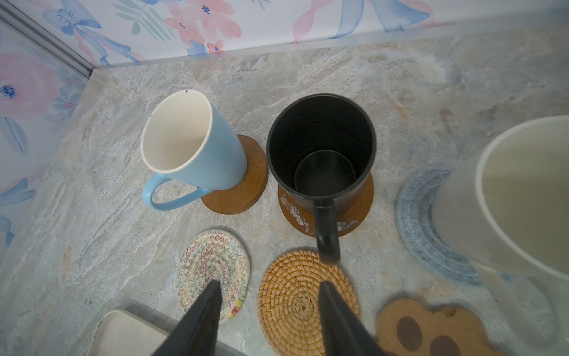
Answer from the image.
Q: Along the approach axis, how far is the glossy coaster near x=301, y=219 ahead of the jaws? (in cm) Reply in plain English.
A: The along-axis distance from the fingertips to the glossy coaster near x=301, y=219 works out to 12.5 centimetres.
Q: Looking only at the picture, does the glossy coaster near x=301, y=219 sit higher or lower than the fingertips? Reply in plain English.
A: The glossy coaster near x=301, y=219 is higher in the picture.
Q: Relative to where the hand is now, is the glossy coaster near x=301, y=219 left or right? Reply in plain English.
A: The lateral correction needed for the glossy coaster near x=301, y=219 is to the right.
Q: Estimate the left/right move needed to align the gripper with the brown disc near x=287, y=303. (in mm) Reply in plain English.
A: The lateral offset of the brown disc near x=287, y=303 from the gripper fingertips is 22 millimetres right.
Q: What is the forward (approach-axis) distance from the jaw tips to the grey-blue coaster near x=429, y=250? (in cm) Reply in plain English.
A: The remaining forward travel before the fingers are even with the grey-blue coaster near x=429, y=250 is 7.8 centimetres.
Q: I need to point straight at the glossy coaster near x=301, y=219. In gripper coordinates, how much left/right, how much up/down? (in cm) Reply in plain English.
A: To center the glossy coaster near x=301, y=219 on the tool axis, the gripper moves 3.9 centimetres right and 5.7 centimetres down.
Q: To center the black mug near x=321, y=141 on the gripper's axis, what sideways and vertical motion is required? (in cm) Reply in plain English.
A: To line the gripper up with the black mug near x=321, y=141 in its own frame, it should move 6.1 centimetres right and 2.0 centimetres up.
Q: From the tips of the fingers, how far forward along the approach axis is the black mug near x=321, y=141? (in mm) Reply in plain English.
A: The along-axis distance from the fingertips to the black mug near x=321, y=141 works out to 155 millimetres.
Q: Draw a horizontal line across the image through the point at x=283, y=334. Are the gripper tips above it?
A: Yes.
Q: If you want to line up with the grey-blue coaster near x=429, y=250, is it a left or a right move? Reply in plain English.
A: From the hand's current position, the grey-blue coaster near x=429, y=250 is to the right.
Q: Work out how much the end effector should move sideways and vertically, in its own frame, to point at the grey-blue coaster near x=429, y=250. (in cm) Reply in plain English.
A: The alignment correction needed for the grey-blue coaster near x=429, y=250 in gripper coordinates is 15.6 centimetres right and 5.6 centimetres down.
